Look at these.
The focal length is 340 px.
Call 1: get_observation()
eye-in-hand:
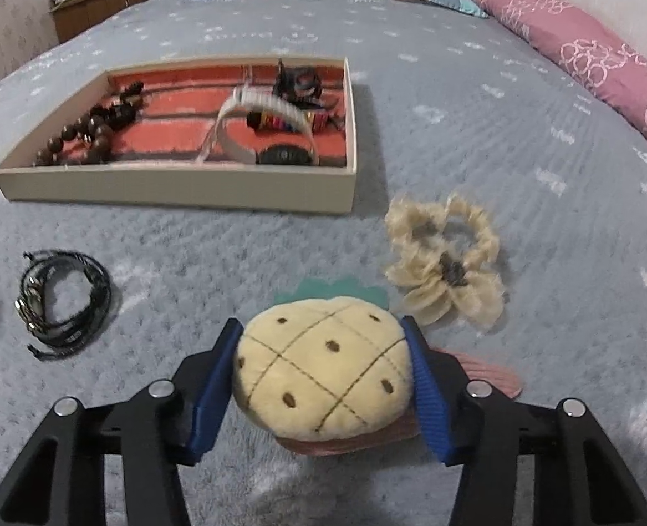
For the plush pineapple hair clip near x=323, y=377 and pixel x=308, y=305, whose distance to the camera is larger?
pixel x=308, y=305
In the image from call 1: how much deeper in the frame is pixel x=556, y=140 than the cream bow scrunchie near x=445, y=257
5.4 in
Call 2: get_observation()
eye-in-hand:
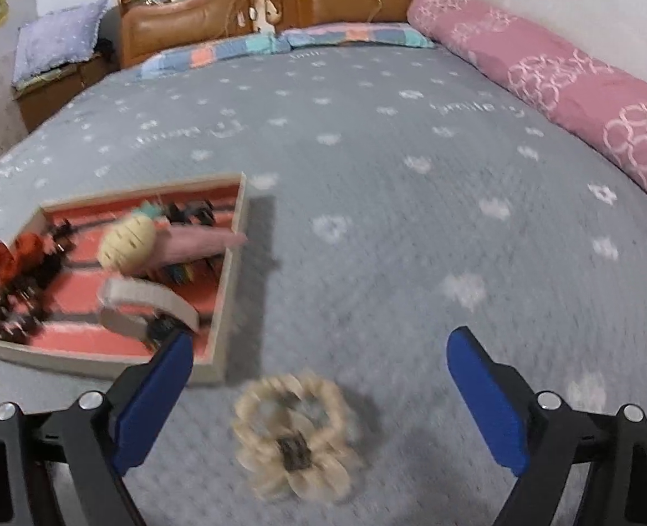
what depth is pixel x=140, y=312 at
10.7 in
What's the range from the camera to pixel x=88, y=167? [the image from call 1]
7.7 in
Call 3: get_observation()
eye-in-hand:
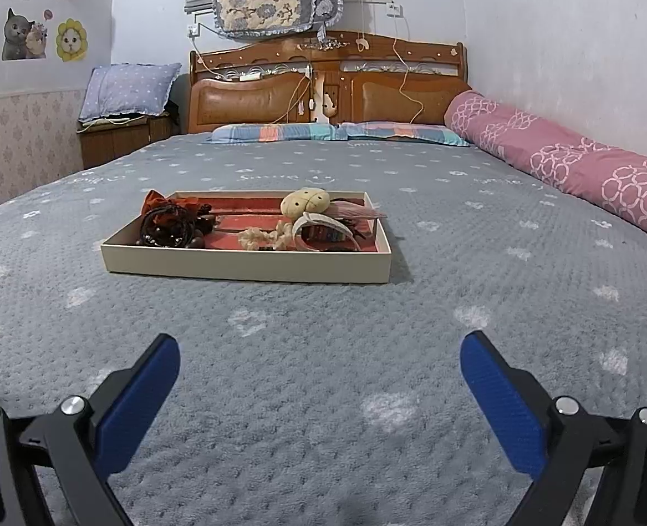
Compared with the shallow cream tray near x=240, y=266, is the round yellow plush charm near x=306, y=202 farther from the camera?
yes
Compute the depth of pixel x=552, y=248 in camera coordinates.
16.1 in
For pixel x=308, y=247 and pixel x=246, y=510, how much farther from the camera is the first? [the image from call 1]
3.8 in
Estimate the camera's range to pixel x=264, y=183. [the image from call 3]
29.2 in
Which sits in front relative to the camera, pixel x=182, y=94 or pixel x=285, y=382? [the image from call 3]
pixel x=285, y=382
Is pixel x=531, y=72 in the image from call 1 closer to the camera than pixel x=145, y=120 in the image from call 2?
yes
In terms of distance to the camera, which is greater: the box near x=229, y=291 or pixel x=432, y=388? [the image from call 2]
the box near x=229, y=291
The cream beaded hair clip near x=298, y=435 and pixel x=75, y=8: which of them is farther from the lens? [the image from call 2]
pixel x=75, y=8
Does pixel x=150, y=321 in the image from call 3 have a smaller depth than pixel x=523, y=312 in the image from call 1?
no
